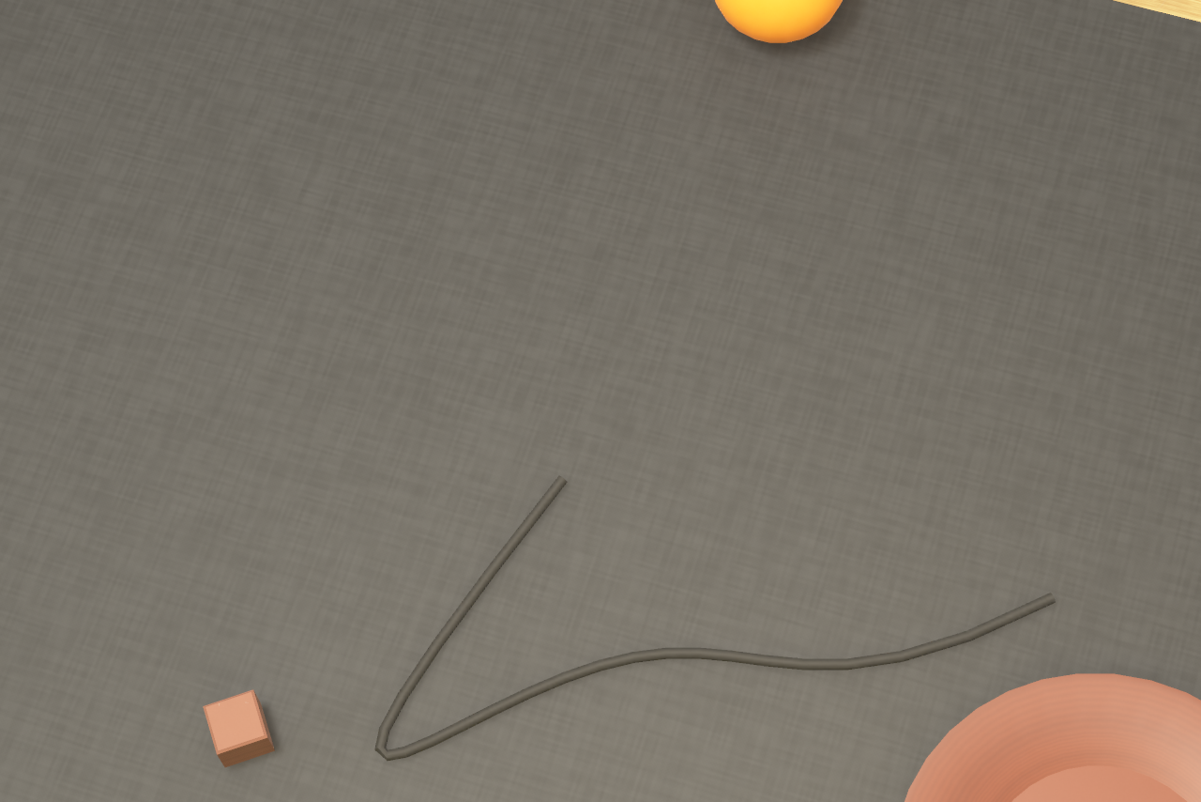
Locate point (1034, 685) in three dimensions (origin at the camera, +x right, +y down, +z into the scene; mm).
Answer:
(227, 149, 1378)

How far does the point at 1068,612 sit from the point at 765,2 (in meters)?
0.385

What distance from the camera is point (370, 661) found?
1413 mm

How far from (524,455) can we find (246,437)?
156mm

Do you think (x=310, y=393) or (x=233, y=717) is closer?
(x=233, y=717)

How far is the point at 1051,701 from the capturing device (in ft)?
4.515

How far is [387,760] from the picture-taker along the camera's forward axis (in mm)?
1387

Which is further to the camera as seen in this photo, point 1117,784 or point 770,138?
point 770,138

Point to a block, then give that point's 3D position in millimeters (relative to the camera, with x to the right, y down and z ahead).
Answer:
(238, 728), at (-188, 170, 1372)

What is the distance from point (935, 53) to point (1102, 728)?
16.50 inches

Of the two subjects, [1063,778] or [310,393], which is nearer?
[1063,778]

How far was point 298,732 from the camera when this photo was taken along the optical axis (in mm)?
1399

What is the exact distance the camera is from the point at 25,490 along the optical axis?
57.51 inches

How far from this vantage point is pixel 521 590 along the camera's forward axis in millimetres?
1426

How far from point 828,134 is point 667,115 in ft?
0.311

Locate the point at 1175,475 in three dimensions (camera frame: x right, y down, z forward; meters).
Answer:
(0.314, 0.041, 1.438)

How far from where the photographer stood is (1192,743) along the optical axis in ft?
4.481

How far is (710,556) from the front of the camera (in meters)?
1.429
